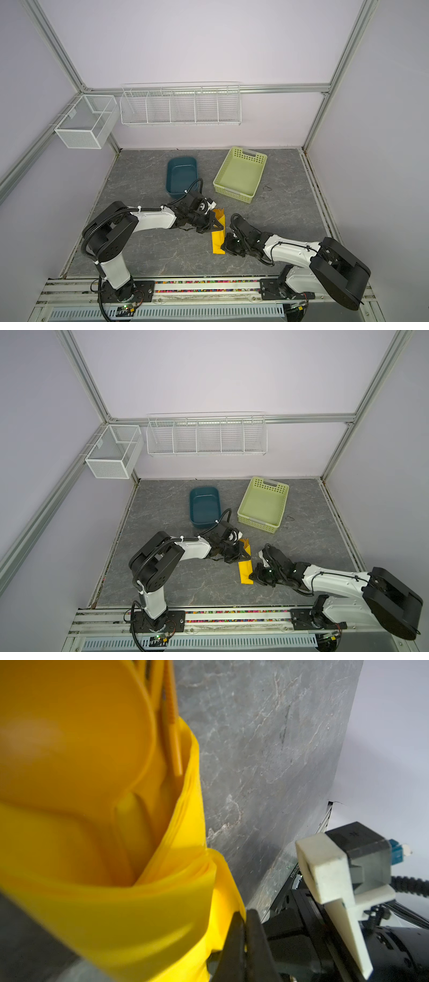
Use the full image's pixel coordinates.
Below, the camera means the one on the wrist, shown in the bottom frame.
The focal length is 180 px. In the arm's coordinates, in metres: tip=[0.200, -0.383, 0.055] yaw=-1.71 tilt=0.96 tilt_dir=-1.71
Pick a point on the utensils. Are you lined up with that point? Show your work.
Utensils: at (64, 743)
Going straight down, the gripper lands at: (187, 887)
Offset right in the picture ~ -0.034 m
Offset up in the picture ~ 0.082 m
Picture right, in the arm's axes = (cos(yaw), sin(yaw)) = (cos(-1.71), sin(-1.71)) = (-0.139, -0.990)
Picture up, in the arm's axes = (-sin(yaw), cos(yaw)) = (0.990, -0.139)
Move = offset right * picture right + offset up * picture up = -0.034 * (-0.139, -0.990) + 0.082 * (0.990, -0.139) = (0.086, 0.022) m
Goal = tip + move = (0.200, -0.383) + (0.086, 0.022) = (0.286, -0.361) m
Distance to move = sqrt(0.086**2 + 0.022**2) = 0.089 m
Lined up (within 0.02 m)? 0.089 >= 0.02, so no
